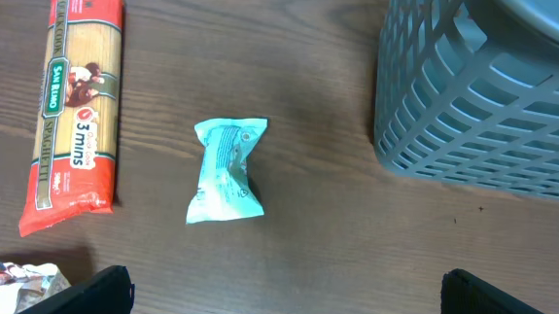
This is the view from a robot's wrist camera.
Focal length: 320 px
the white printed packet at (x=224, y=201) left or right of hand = left
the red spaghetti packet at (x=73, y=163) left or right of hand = left
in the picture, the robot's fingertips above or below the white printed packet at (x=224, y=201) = below
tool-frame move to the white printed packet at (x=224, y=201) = 0.07 m to the left / 0.10 m down / 0.21 m forward
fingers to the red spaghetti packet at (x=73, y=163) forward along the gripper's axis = 0.23 m
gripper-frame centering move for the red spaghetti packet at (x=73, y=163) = 0.23 m to the left / 0.06 m down
